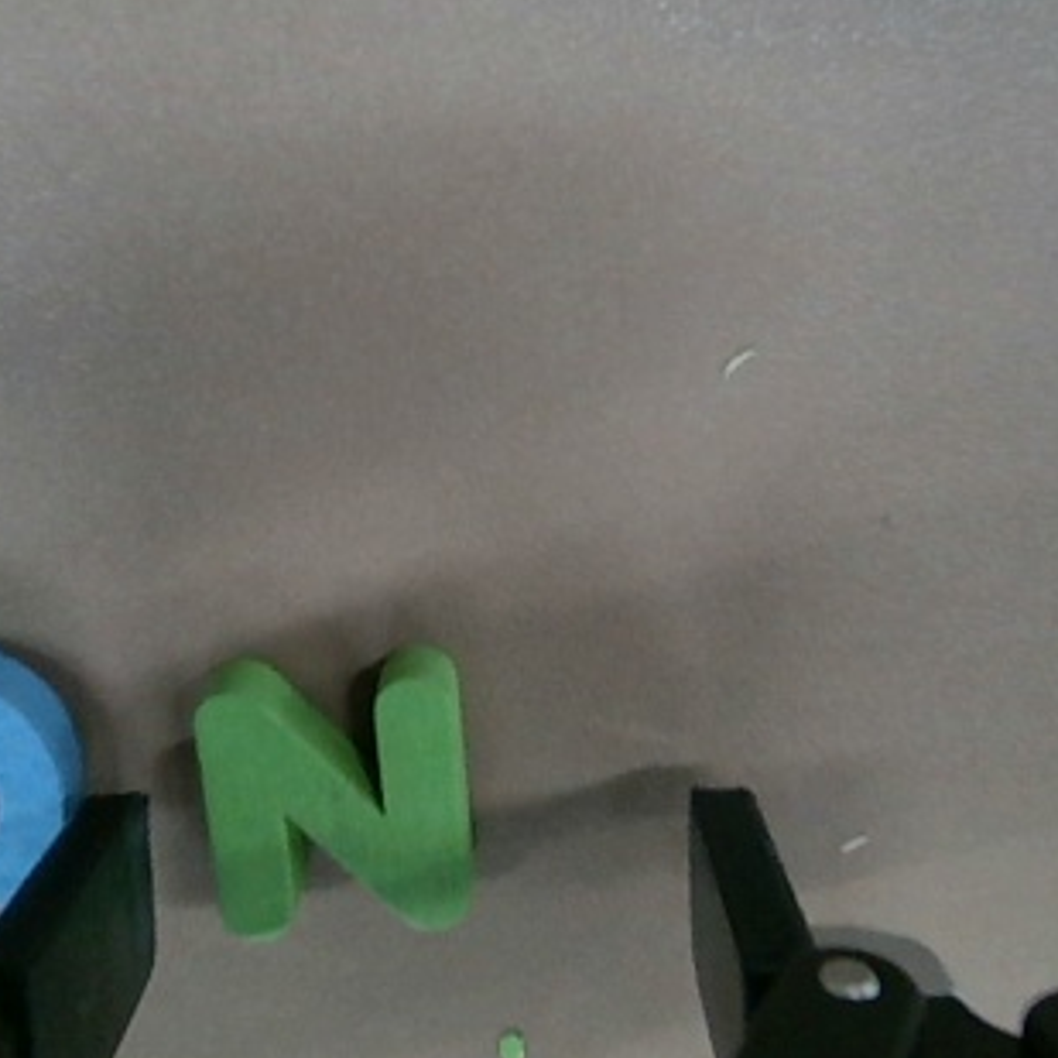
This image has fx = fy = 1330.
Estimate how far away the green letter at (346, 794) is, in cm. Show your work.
Actual span ≈ 2.9 cm
Edge pixels: (208, 806), (467, 785)
Span in pixels = √((467 - 208)² + (806 - 785)²) = 260 px
Distance from the camera = focal length × actual span / span in pixels = 1330 × 2.9 / 260 = 14.8 cm
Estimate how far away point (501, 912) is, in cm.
16.1
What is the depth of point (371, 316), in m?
0.145
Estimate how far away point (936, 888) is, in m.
0.159
